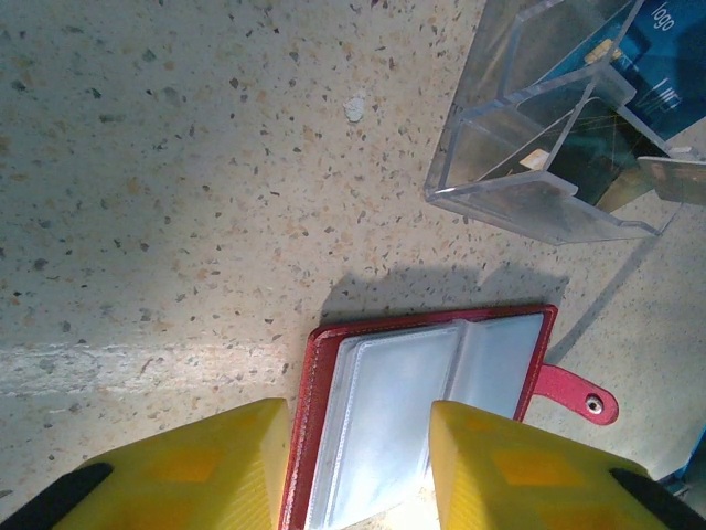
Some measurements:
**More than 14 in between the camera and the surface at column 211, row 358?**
no

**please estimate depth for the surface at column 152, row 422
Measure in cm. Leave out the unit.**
13.7

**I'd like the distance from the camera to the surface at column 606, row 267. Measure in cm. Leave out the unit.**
27.0

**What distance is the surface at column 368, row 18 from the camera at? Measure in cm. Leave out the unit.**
13.2

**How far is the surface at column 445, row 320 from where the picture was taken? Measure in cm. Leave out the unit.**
19.5

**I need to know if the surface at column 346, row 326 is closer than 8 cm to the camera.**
no

